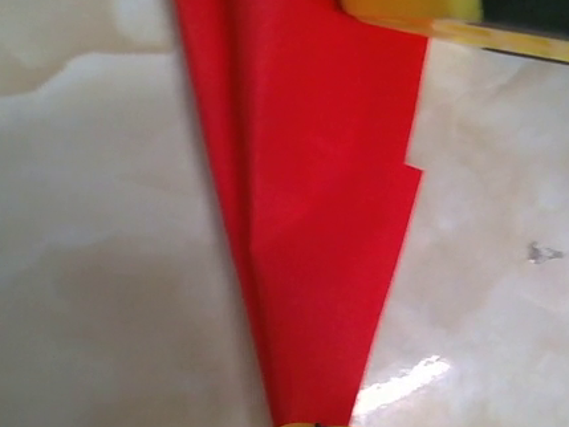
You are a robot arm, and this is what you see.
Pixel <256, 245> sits 4 in from the camera.
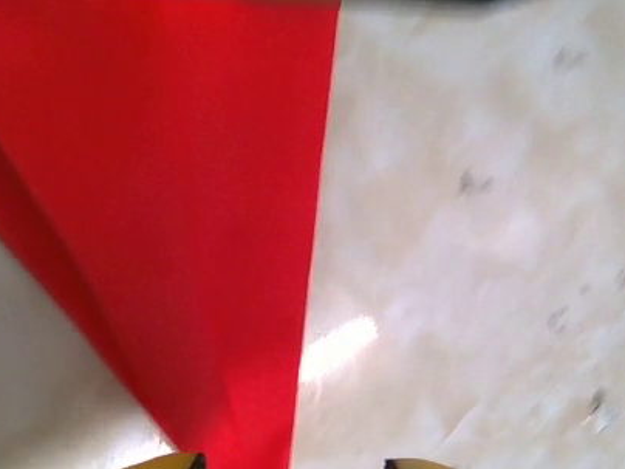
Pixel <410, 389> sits 6 in from the camera.
